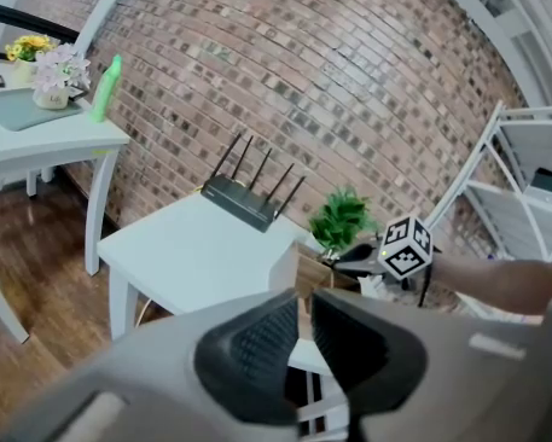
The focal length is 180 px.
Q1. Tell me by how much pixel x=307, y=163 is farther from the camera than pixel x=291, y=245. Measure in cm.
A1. 31.6

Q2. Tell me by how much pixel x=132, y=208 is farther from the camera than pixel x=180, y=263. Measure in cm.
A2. 57.6

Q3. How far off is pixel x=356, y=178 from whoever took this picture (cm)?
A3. 72.9

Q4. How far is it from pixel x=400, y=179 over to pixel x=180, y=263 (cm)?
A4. 87.9

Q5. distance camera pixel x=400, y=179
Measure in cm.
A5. 70.8

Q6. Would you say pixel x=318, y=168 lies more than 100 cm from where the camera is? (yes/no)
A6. No.

